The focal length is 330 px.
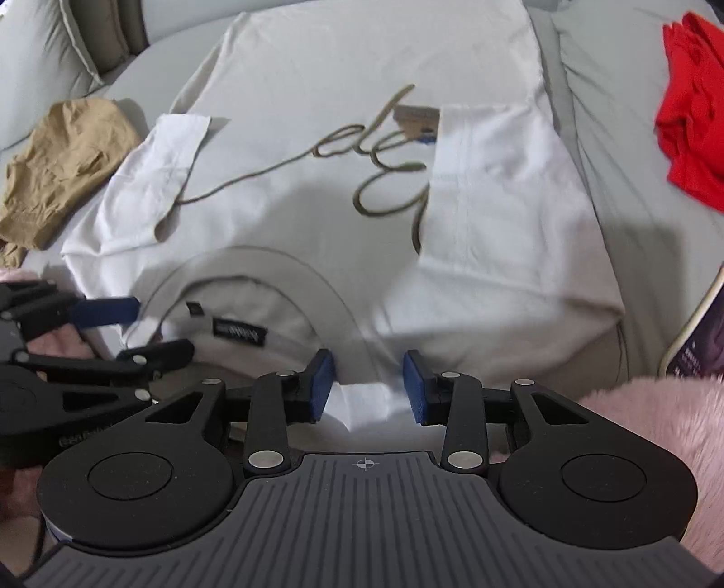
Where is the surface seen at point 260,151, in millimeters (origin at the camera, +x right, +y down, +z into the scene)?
(-85, -110, 242)

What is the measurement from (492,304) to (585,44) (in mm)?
387

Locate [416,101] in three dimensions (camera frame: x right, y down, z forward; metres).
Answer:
(0.040, -0.161, 0.255)

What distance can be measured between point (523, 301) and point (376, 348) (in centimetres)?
7.9

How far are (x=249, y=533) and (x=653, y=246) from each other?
0.914 ft

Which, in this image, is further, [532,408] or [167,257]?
[167,257]

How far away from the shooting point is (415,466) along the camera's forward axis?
0.06m

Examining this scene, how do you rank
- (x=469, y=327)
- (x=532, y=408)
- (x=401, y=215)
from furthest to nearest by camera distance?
(x=401, y=215), (x=469, y=327), (x=532, y=408)

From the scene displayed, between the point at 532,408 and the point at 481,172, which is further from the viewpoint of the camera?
the point at 481,172

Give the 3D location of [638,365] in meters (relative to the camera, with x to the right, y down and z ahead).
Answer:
(0.182, 0.050, 0.173)

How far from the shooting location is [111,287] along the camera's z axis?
20.2cm

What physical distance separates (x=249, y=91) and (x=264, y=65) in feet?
0.20

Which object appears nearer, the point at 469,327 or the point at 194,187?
the point at 469,327

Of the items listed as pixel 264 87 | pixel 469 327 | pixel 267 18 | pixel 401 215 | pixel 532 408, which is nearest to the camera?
pixel 532 408

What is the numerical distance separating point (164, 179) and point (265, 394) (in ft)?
0.81

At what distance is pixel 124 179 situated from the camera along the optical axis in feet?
0.82

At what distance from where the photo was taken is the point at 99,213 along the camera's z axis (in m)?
0.24

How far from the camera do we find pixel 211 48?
0.39m

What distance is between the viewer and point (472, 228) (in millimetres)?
185

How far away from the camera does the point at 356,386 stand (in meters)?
0.16

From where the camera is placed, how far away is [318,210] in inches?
8.25

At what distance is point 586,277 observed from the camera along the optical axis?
16.4 centimetres

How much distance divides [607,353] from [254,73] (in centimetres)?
43.7
